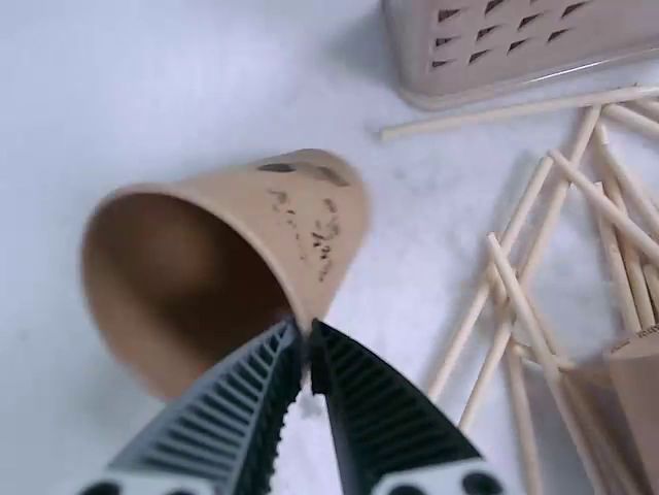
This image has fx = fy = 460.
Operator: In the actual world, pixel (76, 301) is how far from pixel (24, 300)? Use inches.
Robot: 1.1 inches
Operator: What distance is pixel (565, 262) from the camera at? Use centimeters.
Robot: 20.1 centimeters
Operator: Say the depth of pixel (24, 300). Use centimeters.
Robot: 23.2 centimeters
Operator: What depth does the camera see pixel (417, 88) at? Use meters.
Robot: 0.210 meters
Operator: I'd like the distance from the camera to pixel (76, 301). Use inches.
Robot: 9.0 inches
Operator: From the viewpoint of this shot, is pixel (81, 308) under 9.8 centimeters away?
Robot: No
